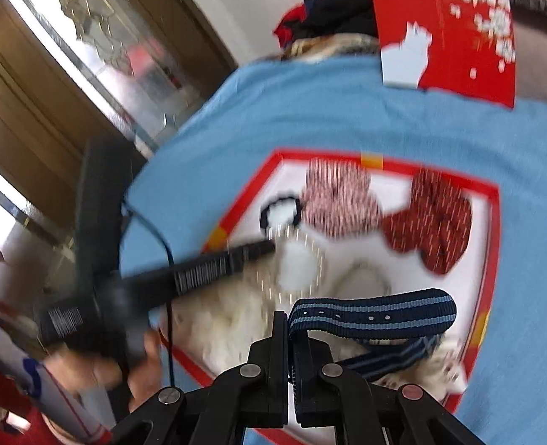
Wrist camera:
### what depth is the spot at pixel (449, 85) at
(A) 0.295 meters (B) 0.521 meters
A

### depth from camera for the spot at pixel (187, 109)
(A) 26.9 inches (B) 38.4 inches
B

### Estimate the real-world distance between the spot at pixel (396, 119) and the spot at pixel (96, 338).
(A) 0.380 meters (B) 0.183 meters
A

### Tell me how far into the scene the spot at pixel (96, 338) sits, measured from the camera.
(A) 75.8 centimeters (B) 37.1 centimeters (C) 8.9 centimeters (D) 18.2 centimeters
C

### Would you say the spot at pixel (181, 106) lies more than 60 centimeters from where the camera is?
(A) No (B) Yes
B

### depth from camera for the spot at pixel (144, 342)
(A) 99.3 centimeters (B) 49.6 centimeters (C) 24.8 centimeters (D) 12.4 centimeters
D

